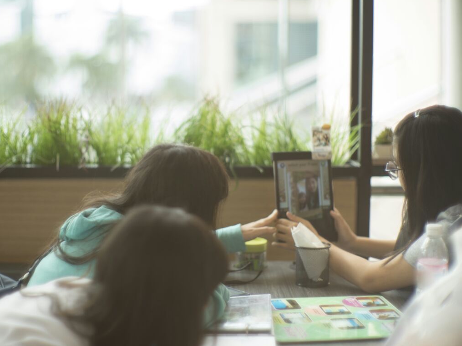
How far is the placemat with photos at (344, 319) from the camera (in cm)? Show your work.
Edges: (273, 320), (400, 315)
True span ≈ 32.9 cm
Apparent span = √((400 - 273)² + (320 - 315)²) = 127 px
Focal length ≈ 500 px
Depth = focal length × true span / apparent span = 500 × 32.9 / 127 = 129.5 cm
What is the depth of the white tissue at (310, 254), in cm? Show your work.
Edges: (300, 222), (308, 287)
True span ≈ 20.8 cm
Apparent span = √((308 - 300)² + (287 - 222)²) = 65 px
Depth = focal length × true span / apparent span = 500 × 20.8 / 65 = 160.0 cm
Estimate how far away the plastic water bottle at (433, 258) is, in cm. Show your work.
Edges: (429, 223), (429, 284)
True span ≈ 16.3 cm
Apparent span = 284 - 223 = 61 px
Depth = focal length × true span / apparent span = 500 × 16.3 / 61 = 133.6 cm
